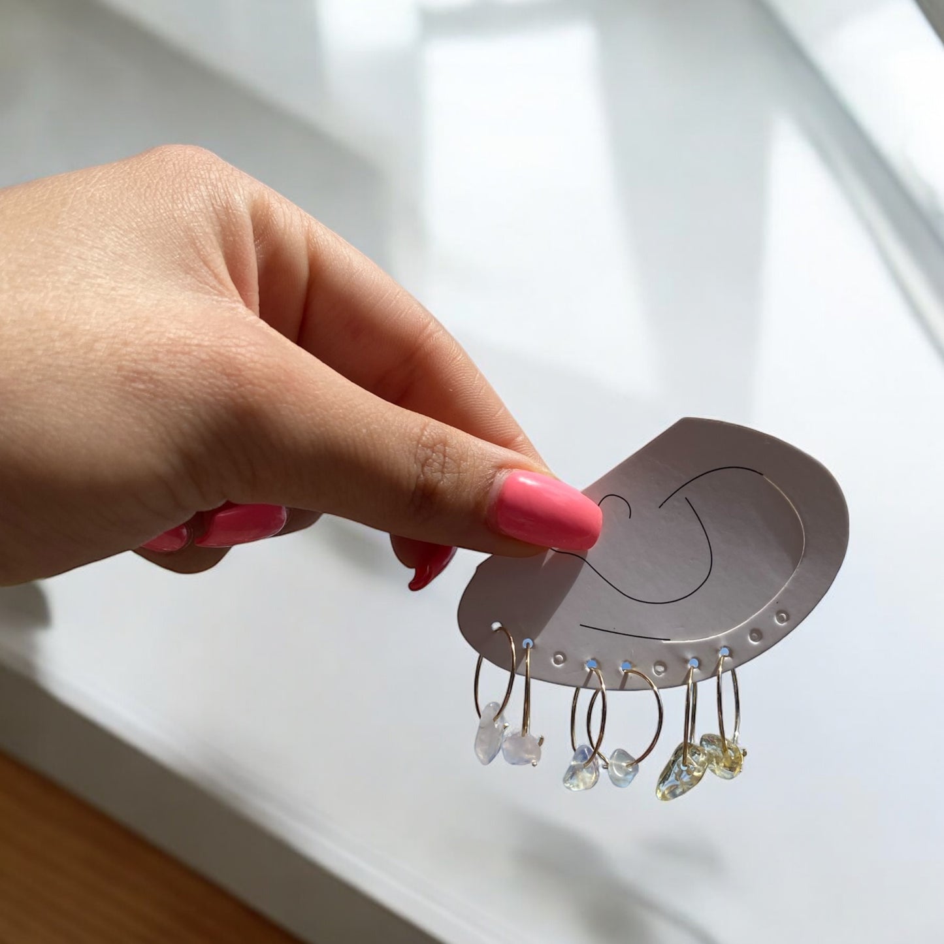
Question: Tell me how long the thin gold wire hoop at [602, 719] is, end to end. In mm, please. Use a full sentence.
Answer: I'd put the thin gold wire hoop at [602, 719] at 17 mm.

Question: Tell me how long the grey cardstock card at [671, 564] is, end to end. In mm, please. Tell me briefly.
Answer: I'd put the grey cardstock card at [671, 564] at 64 mm.

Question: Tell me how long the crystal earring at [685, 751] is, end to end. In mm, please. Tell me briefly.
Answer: I'd put the crystal earring at [685, 751] at 22 mm.

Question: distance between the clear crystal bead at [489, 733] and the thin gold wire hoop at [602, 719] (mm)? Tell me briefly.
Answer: My estimate is 21 mm.

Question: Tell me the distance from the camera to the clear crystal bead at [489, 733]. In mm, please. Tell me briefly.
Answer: That's 230 mm.

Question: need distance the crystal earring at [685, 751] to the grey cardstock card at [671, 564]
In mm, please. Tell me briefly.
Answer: My estimate is 30 mm.

